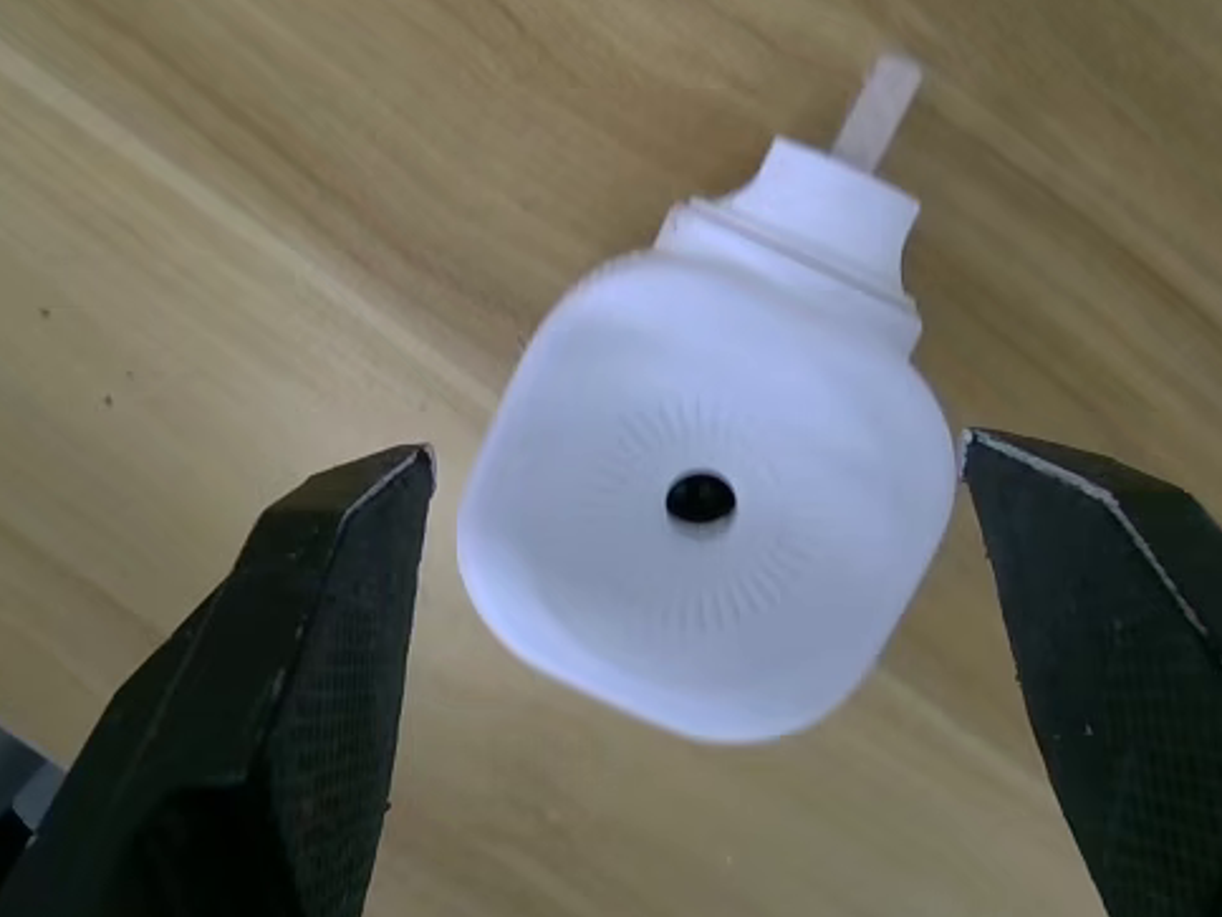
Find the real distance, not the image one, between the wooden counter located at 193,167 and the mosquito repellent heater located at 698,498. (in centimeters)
9.3 cm or so.
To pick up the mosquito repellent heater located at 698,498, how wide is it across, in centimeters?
Roughly 4.5 cm.
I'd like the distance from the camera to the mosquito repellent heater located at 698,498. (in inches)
4.2 in or so.
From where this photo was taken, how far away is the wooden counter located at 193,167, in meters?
I'd say 0.146 m.
